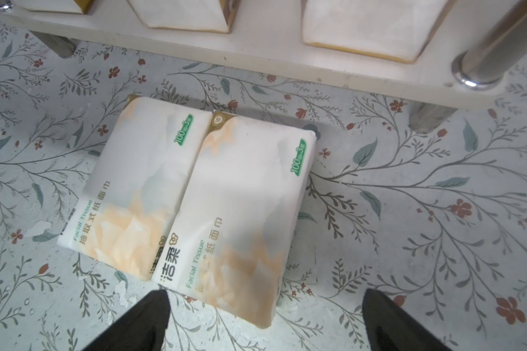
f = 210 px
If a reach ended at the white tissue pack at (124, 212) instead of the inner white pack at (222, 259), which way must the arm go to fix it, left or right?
Right
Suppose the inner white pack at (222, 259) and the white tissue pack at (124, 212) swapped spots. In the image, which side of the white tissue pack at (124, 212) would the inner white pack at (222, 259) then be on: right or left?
Left
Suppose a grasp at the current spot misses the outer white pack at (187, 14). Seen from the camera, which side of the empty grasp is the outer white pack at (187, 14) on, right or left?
Left
